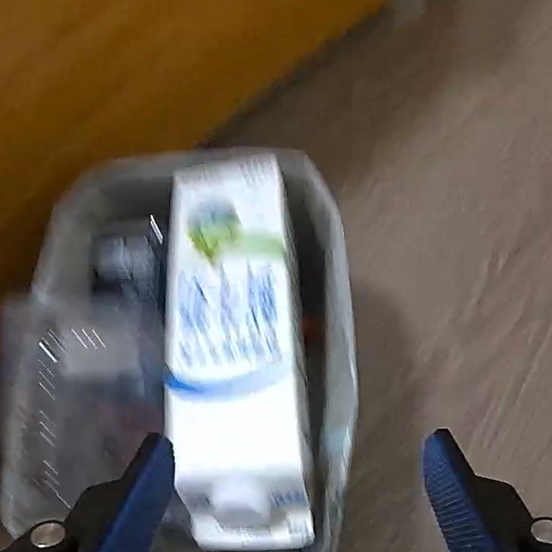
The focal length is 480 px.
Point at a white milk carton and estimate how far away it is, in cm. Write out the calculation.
Position in the image: (234, 346)
Endpoints: (165, 359), (303, 350)
Size in the image = sqrt((303 - 165)^2 + (359 - 350)^2) = 138 px
Actual size ≈ 8.3 cm
Depth = focal length * actual size / size in the image = 480 * 8.3 / 138 = 28.9 cm
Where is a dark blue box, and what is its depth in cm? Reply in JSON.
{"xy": [126, 261], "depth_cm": 38.1}
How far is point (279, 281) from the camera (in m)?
0.290
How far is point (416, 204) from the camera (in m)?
0.523
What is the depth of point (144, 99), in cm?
41.8
